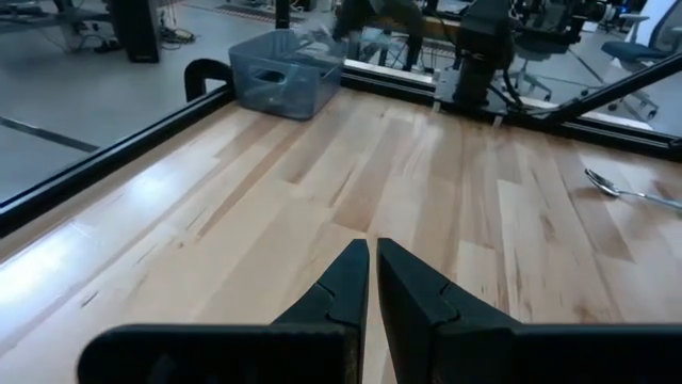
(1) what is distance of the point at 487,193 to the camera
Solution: That's 41.8 centimetres.
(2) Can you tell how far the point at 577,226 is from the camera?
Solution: Roughly 38.5 centimetres.
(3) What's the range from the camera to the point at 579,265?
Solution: I'd say 33.4 centimetres.
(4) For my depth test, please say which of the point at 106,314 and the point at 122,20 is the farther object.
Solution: The point at 122,20 is further.
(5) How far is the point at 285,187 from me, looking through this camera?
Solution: About 38.1 centimetres.
